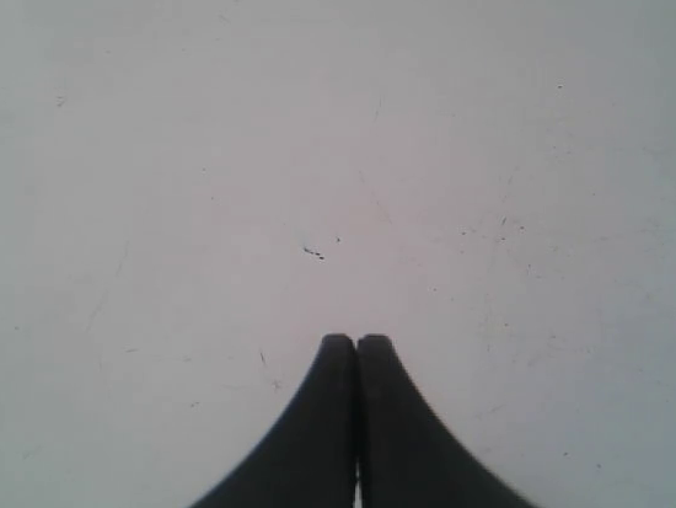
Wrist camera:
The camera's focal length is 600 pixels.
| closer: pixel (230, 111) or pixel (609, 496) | pixel (609, 496) |
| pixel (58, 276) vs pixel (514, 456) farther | pixel (58, 276) |
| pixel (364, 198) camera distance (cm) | 35.0 |
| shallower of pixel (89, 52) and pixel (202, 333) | pixel (202, 333) |
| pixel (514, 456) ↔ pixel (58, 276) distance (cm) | 23.4 |
